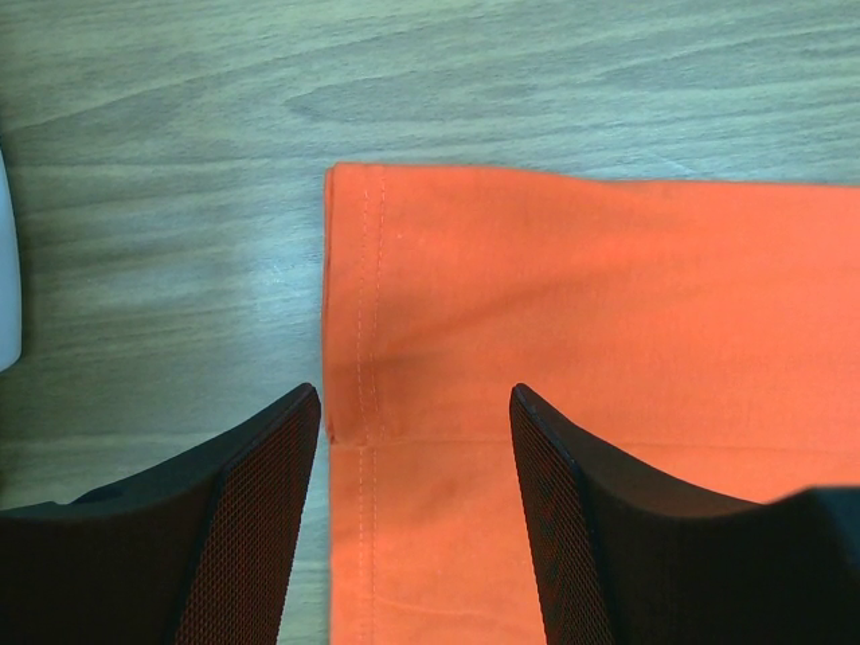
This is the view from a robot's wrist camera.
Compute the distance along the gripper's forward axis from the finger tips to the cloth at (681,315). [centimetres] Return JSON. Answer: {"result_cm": 5.0}
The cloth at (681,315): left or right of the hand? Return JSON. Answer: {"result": "right"}
